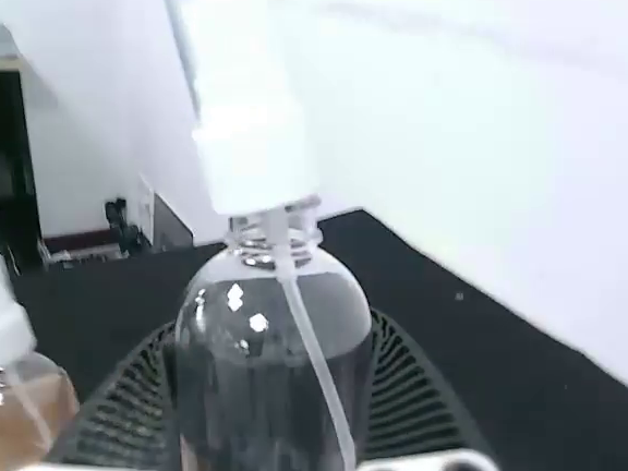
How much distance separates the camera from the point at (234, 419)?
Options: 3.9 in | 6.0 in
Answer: 3.9 in
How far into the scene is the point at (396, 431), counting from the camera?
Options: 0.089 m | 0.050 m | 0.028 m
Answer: 0.089 m
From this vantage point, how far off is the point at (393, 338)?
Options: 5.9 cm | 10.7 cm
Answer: 10.7 cm
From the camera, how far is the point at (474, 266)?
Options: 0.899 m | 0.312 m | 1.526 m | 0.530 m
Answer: 0.530 m
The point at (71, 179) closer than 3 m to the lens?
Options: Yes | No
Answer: Yes
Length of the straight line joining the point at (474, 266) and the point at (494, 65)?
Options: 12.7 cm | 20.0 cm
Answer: 20.0 cm
